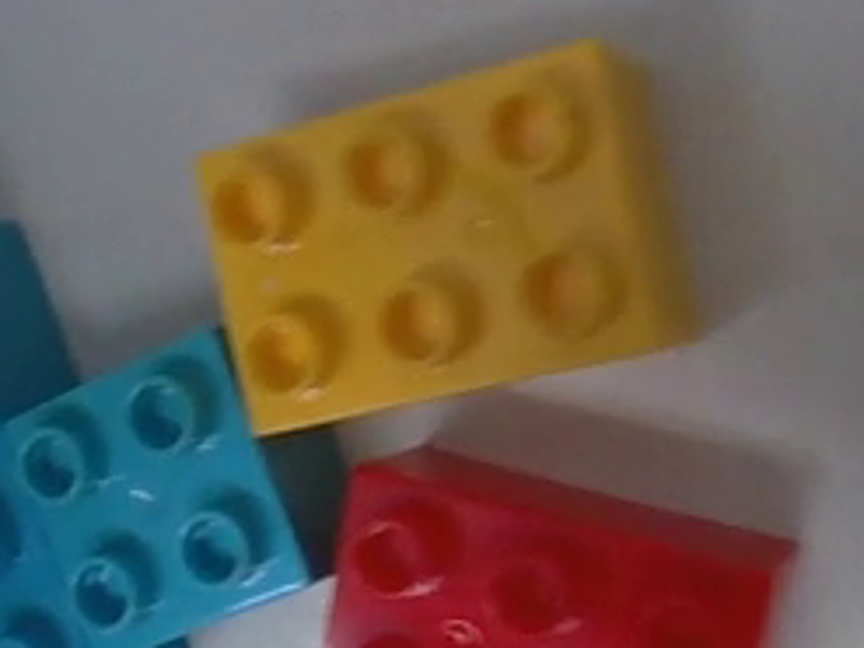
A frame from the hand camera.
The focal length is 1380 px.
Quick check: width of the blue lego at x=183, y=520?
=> The physical width of the blue lego at x=183, y=520 comes out to 1.4 inches.
